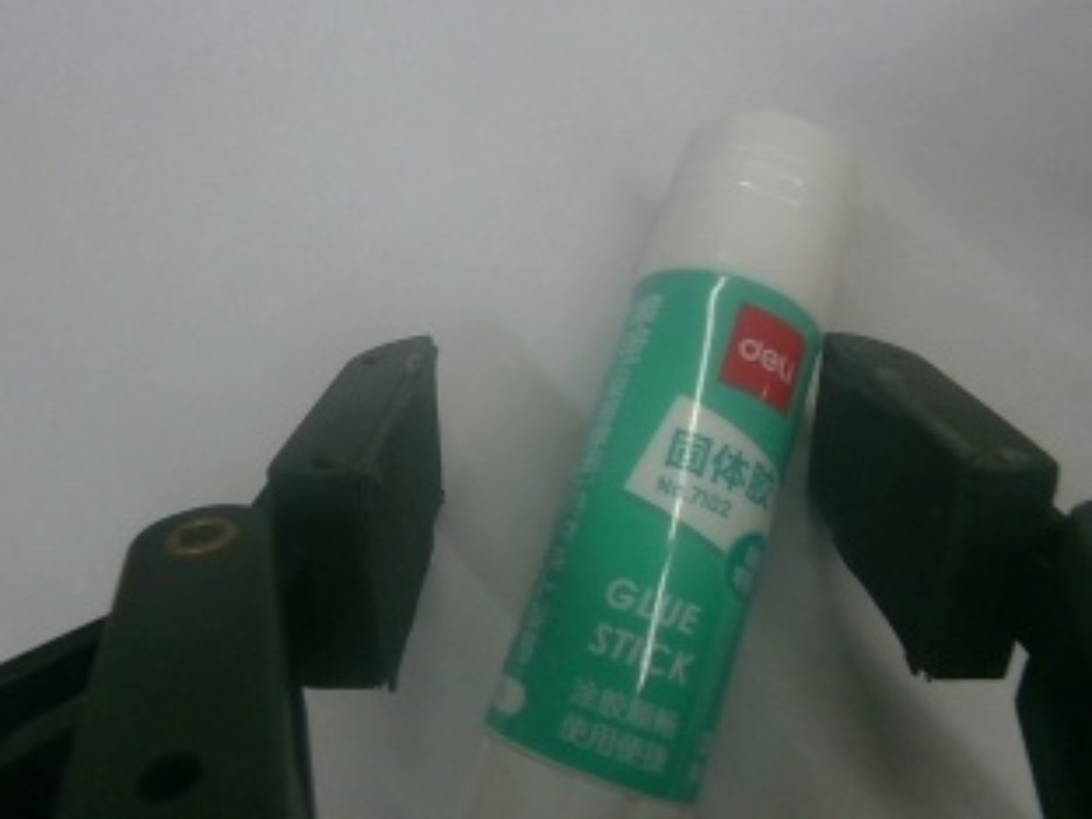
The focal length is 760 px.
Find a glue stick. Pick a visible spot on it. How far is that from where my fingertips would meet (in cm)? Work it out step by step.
Where the fingertips would meet: pixel (633, 443), depth ≈ 11.2 cm
Glue stick: pixel (603, 719), depth ≈ 7.5 cm
Forward = object depth - fingertip depth = 7.5 - 11.2 = -3.7 cm
Right of the fingertips ≈ -0.6 cm
Down from the fingertips ≈ 2.5 cm
Distance = sqrt(forward^2 + right^2 + down^2) = sqrt((-3.7)^2 + (-0.6)^2 + 2.5^2) = 4.5 cm
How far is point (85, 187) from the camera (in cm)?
13.1
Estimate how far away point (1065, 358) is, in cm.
11.0
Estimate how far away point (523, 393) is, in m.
0.113
